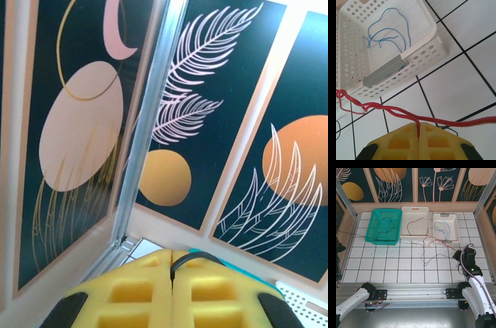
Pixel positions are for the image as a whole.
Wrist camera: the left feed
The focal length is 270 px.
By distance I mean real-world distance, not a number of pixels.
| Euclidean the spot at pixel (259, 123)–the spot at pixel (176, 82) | 23.5 centimeters. |
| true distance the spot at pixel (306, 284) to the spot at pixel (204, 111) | 55.2 centimeters. |
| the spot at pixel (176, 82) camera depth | 69.7 centimeters. |
